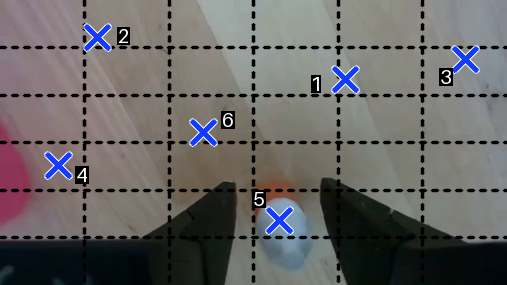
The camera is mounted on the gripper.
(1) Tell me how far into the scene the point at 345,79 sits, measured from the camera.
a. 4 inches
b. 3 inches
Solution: a.
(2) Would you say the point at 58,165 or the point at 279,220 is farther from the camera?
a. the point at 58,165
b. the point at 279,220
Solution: a.
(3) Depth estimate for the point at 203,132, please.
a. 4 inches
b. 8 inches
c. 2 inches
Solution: a.
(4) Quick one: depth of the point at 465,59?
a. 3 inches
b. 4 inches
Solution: b.
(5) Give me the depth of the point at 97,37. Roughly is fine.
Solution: 4 inches
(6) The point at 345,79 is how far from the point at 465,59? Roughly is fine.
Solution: 2 inches
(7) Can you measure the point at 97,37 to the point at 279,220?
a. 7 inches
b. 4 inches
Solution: b.
